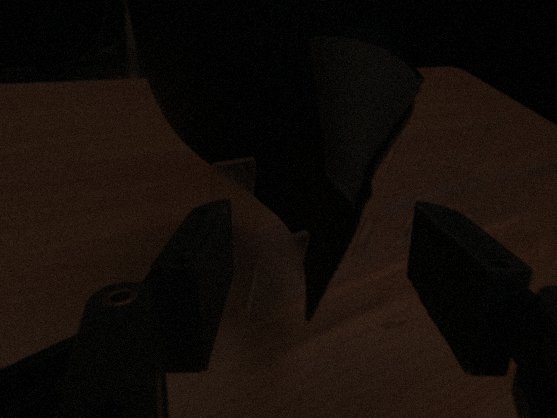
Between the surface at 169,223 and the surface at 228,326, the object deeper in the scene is the surface at 169,223.
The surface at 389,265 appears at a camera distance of 323 millimeters.
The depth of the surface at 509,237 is 384 millimeters.
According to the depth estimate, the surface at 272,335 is 263 millimeters from the camera.
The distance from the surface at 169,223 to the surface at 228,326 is 115 millimeters.
